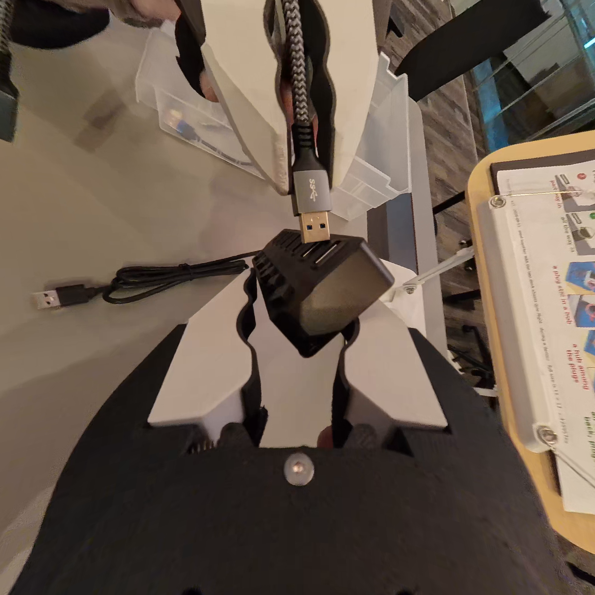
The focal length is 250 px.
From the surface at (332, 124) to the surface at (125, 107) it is 0.283 m.
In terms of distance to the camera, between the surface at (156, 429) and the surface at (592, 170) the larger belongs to the surface at (592, 170).
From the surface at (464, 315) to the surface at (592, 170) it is 2.037 m.
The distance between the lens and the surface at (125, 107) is 0.259 m.
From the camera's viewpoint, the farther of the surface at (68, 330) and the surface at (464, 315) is the surface at (464, 315).
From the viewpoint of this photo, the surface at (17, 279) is 0.190 m away.
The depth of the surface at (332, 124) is 0.097 m.
